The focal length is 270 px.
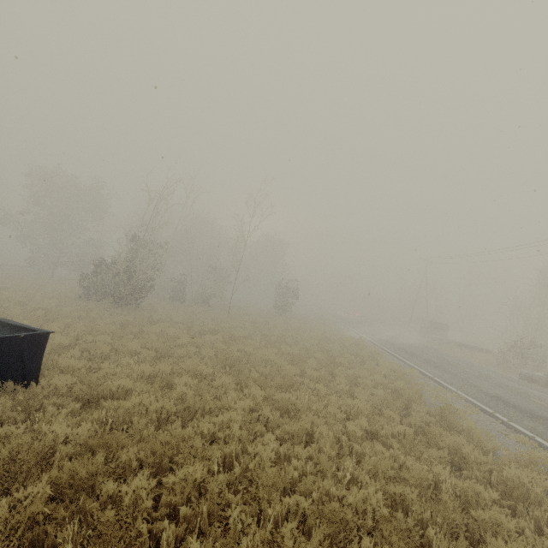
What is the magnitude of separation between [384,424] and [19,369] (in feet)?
31.1

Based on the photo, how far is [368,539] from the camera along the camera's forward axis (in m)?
3.86

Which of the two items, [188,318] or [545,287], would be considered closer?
[188,318]

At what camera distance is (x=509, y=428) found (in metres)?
9.15

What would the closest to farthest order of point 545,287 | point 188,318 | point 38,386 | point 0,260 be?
point 38,386 < point 188,318 < point 545,287 < point 0,260

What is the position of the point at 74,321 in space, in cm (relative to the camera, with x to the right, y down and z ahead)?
(-1021, 244, 1405)

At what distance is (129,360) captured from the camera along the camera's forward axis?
855cm

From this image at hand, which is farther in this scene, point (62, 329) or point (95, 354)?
point (62, 329)

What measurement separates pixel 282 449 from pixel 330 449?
3.49 ft

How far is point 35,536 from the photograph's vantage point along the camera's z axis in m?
3.29

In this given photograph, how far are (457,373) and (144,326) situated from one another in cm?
1814

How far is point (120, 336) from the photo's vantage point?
11.9 metres

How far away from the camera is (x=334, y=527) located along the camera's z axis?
12.7 ft

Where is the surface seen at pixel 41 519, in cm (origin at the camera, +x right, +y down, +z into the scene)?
(-281, 297, 331)

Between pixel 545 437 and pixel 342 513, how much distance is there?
8.86 metres

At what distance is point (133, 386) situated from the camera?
7.23 m

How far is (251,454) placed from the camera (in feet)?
18.6

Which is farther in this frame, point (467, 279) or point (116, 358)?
point (467, 279)

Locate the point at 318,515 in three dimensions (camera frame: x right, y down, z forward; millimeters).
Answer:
(672, 3601, 4094)

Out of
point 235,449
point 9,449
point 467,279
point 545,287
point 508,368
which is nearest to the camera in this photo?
point 9,449

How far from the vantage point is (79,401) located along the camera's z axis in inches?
267

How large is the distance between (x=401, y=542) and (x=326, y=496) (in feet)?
4.51
